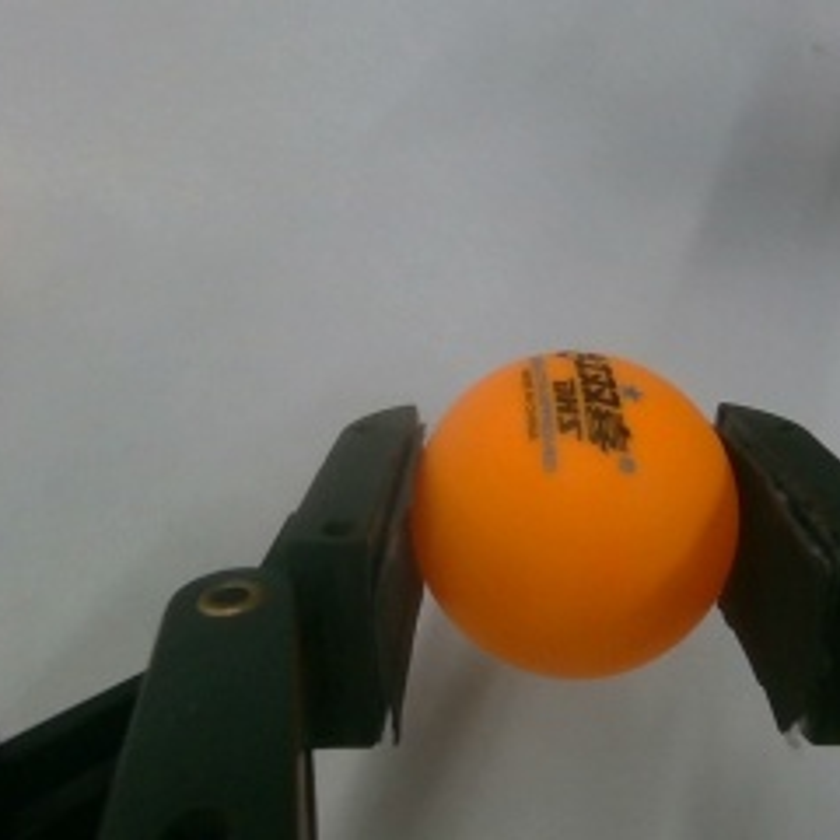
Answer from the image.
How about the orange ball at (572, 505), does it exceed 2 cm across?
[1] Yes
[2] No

[1] Yes

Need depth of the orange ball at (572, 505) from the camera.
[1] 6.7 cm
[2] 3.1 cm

[1] 6.7 cm

